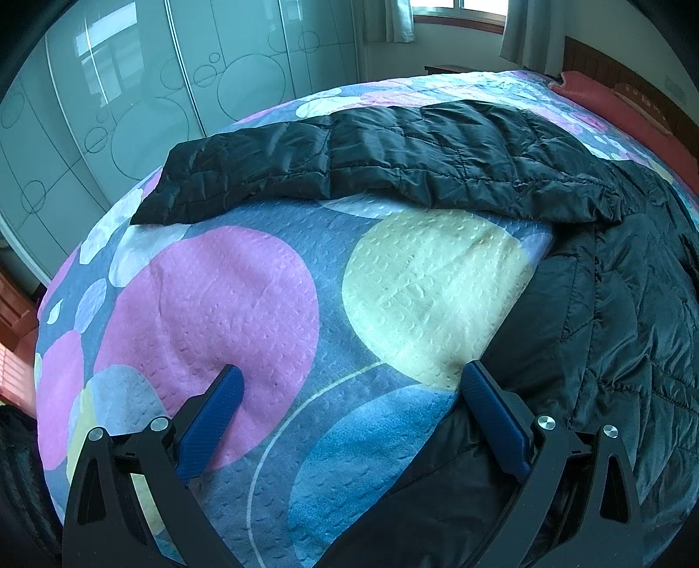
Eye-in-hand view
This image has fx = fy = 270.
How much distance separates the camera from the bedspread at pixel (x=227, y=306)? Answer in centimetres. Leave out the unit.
12.3
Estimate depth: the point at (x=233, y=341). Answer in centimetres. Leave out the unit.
11.2
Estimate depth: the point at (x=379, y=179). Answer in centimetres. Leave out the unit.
15.7
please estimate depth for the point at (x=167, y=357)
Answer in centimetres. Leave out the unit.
10.9
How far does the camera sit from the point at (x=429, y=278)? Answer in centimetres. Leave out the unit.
12.5
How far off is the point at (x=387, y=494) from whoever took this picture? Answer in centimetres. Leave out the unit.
7.8
